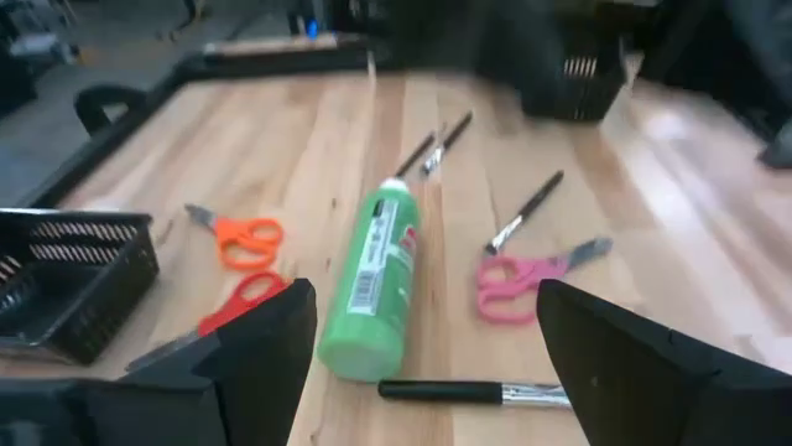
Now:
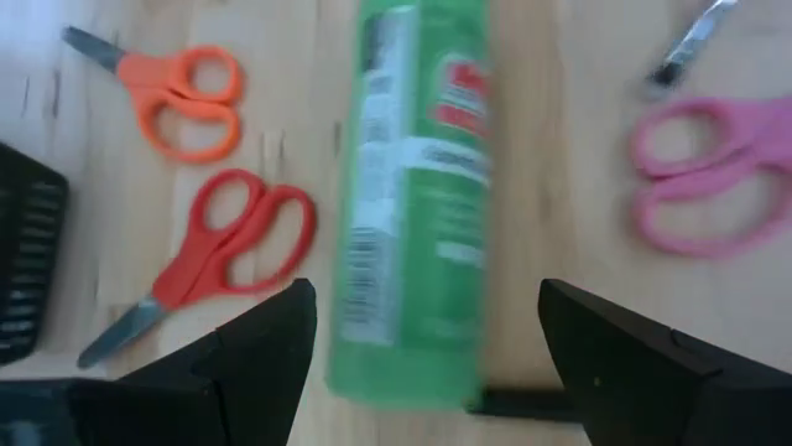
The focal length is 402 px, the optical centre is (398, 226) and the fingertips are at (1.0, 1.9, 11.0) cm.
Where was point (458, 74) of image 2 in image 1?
[409, 231]
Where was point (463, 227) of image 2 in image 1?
[406, 284]
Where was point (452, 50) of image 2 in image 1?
[410, 223]
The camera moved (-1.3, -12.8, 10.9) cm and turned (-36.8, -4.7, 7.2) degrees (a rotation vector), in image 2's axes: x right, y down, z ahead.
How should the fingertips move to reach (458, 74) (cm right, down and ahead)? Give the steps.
In image 1: (409, 231)
Lens distortion: small
Corrected for the turn = (409, 231) rotated by (36.8, 4.7, -7.2) degrees = (431, -72)
Shift in y = -72 - 74 = -146 px
Pixels from centre = -72 - 226 = -298 px
Depth = (focal length · move down - pixels from centre · move ahead) / shift = (402 · (-12.8) - (-298) · 10.9) / (-146) = (-5145.6 - (-3248.2)) / (-146) = -1897.4 / (-146) = 13.0 cm
Right of the camera = (x - centre x) · depth / focal length = (458 - 398) · 13.0 / 402 = 1.9 cm
Down from the camera = (y - centre y) · depth / focal length = (74 - 226) · 13.0 / 402 = -4.9 cm
From the fingertips = (right, down, depth) - fingertips = (1.9, -4.9, 13.0) - (1.0, 1.9, 11.0) = (0.9, -6.8, 2.0) cm
Is that point where the fingertips would close? no
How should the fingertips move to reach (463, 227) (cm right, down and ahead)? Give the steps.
In image 1: (406, 284)
Lens distortion: small
Corrected for the turn = (406, 284) rotated by (36.8, 4.7, -7.2) degrees = (433, 3)
Shift in y = 3 - 227 = -224 px
Pixels from centre = 3 - 226 = -223 px
Depth = (focal length · move down - pixels from centre · move ahead) / shift = (402 · (-12.8) - (-223) · 10.9) / (-224) = (-5145.6 - (-2430.7)) / (-224) = -2714.9 / (-224) = 12.1 cm
Right of the camera = (x - centre x) · depth / focal length = (463 - 398) · 12.1 / 402 = 2.0 cm
Down from the camera = (y - centre y) · depth / focal length = (227 - 226) · 12.1 / 402 = 0.0 cm
From the fingertips = (right, down, depth) - fingertips = (2.0, 0.0, 12.1) - (1.0, 1.9, 11.0) = (1.0, -1.9, 1.1) cm
Is that point where the fingertips would close? no
